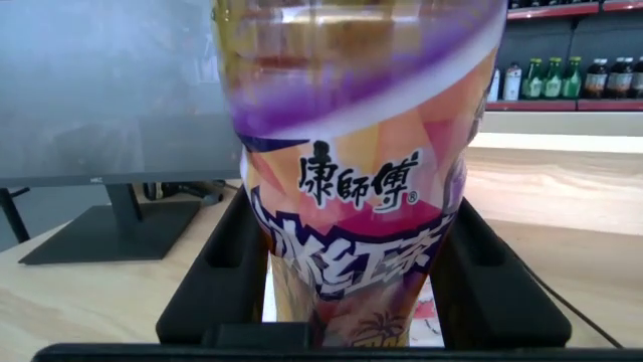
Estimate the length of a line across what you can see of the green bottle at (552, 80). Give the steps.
Physical size ≈ 19.8 cm
Edges: (552, 57), (552, 99)
Size in the image = 99 - 57 = 42 px
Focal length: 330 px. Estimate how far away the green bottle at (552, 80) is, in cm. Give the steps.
Distance = focal length * physical size / size in the image = 330 * 19.8 / 42 = 155.6 cm
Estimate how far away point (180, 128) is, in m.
0.52
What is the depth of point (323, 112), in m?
0.06
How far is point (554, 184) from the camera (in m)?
0.51
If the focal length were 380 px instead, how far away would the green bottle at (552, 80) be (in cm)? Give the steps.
Distance = focal length * physical size / size in the image = 380 * 19.8 / 42 = 179.1 cm
